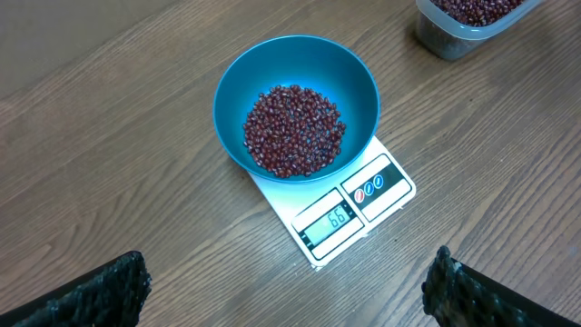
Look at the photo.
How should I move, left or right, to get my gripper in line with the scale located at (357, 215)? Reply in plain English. From the hand's current position, the scale located at (357, 215) is to the right.
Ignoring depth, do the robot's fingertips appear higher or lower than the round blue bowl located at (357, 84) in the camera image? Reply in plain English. The robot's fingertips are lower in the camera image.
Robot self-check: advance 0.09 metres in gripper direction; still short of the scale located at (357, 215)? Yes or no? yes
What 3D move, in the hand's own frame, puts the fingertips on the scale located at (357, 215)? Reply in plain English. Using the gripper's own axes, the move from the fingertips to the scale located at (357, 215) is 0.075 metres right, 0.130 metres down and 0.208 metres forward.
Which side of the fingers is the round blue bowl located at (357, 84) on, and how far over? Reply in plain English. Lining my fingers up with the round blue bowl located at (357, 84) takes a sideways move of 0.072 metres right.
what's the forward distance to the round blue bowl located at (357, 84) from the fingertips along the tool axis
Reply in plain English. Looking down the gripper's axis, the fingertips are behind the round blue bowl located at (357, 84) by 0.257 metres.
